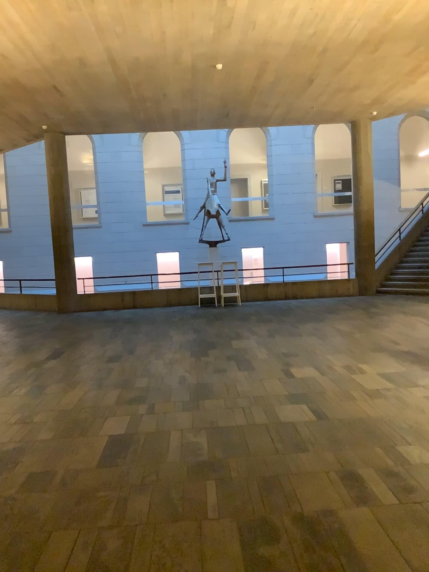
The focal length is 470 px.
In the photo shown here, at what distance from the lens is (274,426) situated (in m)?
3.97

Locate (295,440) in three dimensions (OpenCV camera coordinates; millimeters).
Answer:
(632, 1246, 3686)

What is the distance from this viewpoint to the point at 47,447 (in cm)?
377

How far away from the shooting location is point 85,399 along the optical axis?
4879 millimetres

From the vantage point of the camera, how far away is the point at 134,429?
13.3 feet

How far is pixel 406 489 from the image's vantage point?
9.55 ft

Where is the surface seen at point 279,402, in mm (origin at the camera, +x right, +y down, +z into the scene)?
(633, 1179, 4570)

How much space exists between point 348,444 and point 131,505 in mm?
1666

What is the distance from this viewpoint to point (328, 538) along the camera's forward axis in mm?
2459

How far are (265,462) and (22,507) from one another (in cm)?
160

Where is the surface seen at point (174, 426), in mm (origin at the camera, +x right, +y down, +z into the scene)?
(-337, 1260, 4070)

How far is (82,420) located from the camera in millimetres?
4309

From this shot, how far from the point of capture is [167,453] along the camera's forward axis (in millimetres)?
3547

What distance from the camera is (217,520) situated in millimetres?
2672
